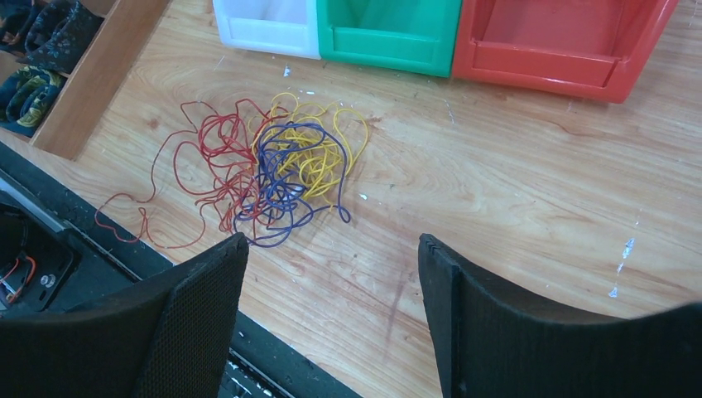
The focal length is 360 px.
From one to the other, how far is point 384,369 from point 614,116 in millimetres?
255

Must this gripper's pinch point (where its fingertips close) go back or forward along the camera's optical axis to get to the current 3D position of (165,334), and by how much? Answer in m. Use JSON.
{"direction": "back", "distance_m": 0.068}

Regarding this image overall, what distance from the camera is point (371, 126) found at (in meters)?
0.324

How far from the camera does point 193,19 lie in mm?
446

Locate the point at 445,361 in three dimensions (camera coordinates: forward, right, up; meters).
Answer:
(0.108, 0.030, -0.050)

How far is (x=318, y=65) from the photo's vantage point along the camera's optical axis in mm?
363

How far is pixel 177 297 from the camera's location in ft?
0.285

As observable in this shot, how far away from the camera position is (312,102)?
35.1 centimetres

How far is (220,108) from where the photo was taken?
387 millimetres

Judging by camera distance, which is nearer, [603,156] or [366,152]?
[603,156]

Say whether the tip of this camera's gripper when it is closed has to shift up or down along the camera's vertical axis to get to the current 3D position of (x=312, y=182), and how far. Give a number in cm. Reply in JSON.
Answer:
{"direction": "up", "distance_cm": 3.2}

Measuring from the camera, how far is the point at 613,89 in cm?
23.8

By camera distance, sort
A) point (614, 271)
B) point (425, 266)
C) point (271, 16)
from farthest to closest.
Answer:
1. point (271, 16)
2. point (614, 271)
3. point (425, 266)

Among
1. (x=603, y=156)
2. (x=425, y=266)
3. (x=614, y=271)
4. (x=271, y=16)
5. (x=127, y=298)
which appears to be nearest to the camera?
(x=127, y=298)

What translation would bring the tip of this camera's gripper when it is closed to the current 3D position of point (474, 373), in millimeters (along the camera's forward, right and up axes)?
(-64, 36, -23)

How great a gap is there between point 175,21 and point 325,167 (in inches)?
12.34

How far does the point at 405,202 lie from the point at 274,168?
11.5 cm

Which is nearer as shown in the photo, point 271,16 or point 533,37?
point 533,37

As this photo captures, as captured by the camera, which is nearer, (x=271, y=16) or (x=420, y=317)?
(x=420, y=317)

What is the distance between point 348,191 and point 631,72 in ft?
0.707

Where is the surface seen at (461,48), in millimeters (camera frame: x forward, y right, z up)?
(268, 86, 112)

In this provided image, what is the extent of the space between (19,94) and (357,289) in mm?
470

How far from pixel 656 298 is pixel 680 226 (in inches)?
1.99

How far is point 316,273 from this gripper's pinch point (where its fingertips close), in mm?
159

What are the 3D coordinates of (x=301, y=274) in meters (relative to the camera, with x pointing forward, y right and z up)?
(0.304, -0.039, -0.066)

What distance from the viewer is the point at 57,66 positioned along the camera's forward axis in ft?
1.320

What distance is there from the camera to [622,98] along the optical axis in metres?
0.238
